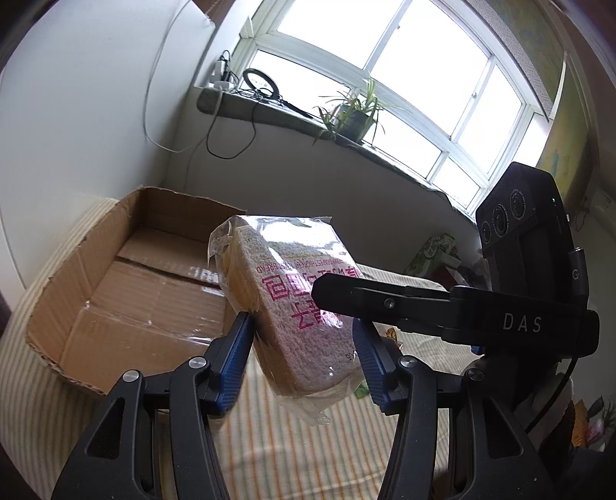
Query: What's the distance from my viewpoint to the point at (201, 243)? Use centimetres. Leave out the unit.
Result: 31.2
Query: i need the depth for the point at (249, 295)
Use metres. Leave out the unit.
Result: 0.114
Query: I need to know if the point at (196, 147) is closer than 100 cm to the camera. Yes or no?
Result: yes
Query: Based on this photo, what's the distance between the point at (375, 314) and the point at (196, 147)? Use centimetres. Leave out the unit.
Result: 71.7
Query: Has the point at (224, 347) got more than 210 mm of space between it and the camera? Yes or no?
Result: no
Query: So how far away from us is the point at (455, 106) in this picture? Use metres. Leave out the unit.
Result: 1.284
